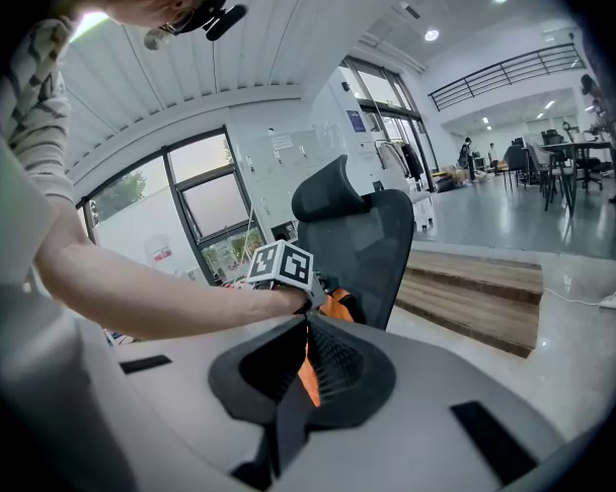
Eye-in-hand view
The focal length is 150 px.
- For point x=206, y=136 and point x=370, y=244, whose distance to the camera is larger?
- Point x=206, y=136 is more distant.
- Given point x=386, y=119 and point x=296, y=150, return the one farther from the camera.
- Point x=386, y=119 is further away.
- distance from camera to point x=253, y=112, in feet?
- 5.4 ft.
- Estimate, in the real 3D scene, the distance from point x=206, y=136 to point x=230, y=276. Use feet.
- I'd say 6.9 ft.
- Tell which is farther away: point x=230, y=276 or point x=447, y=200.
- My answer is point x=447, y=200.
